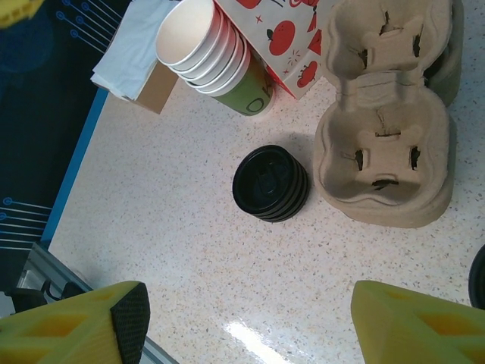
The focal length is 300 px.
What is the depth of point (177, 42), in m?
0.358
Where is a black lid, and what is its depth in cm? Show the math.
Position in the image: (265, 177)
Opposite edges: (242, 209), (287, 153)
Size in the image = sqrt((287 - 242)^2 + (209 - 153)^2) = 72 px
Physical size ≈ 8.7 cm
Depth = focal length * physical size / size in the image = 300 * 8.7 / 72 = 36.2 cm
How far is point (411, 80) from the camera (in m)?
0.239
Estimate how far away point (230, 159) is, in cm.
46.8
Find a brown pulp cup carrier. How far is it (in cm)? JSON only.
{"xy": [386, 138], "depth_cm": 27.1}
